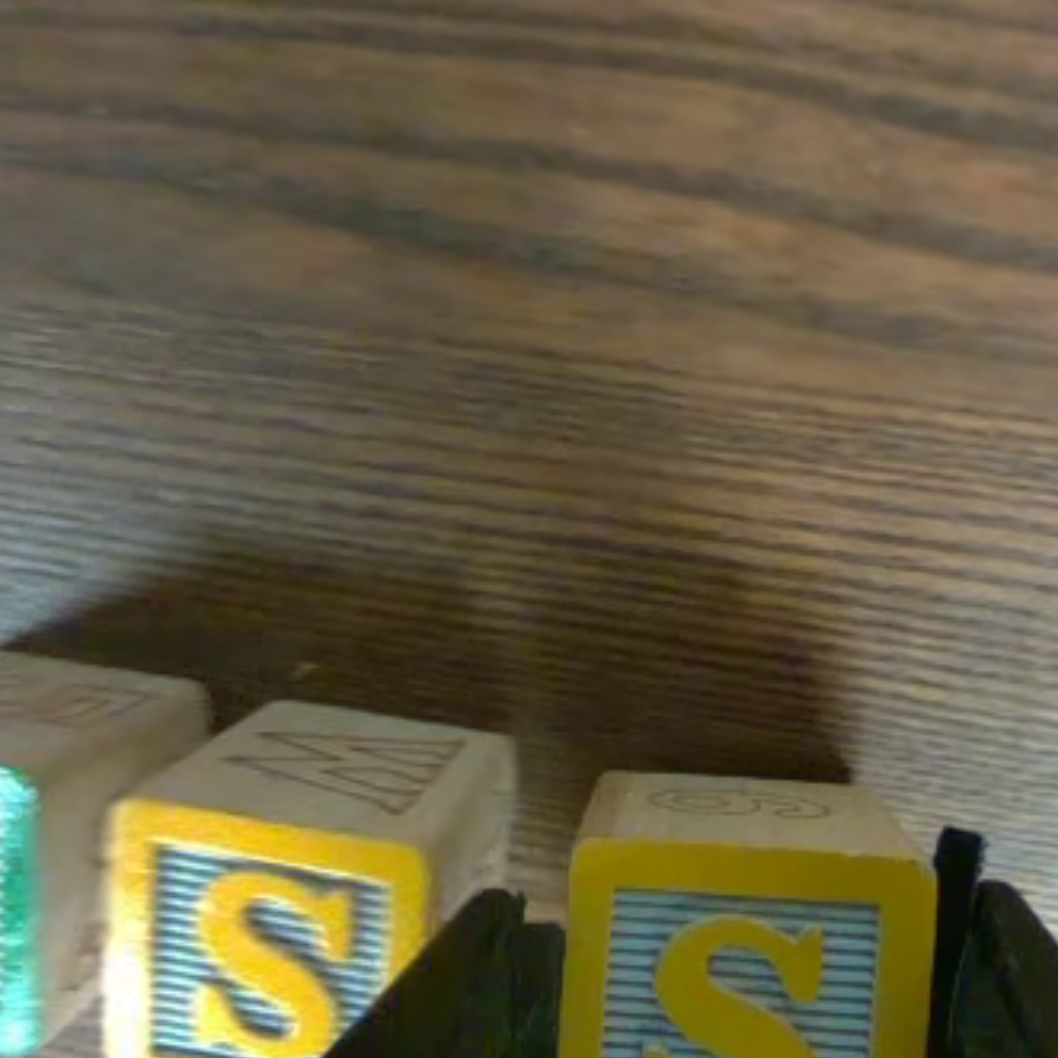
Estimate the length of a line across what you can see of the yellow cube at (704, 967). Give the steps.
Real size ≈ 2.9 cm
Edge pixels: (567, 959), (928, 982)
Size in the image = √((928 - 567)² + (982 - 959)²) = 362 px
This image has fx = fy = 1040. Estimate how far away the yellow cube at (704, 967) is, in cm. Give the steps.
Distance = focal length · real size / size in the image = 1040 · 2.9 / 362 = 8.3 cm
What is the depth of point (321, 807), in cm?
9.7
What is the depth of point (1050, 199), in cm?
10.6
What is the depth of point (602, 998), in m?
0.082
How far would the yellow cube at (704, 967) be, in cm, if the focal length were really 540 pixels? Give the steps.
Distance = focal length · real size / size in the image = 540 · 2.9 / 362 = 4.3 cm
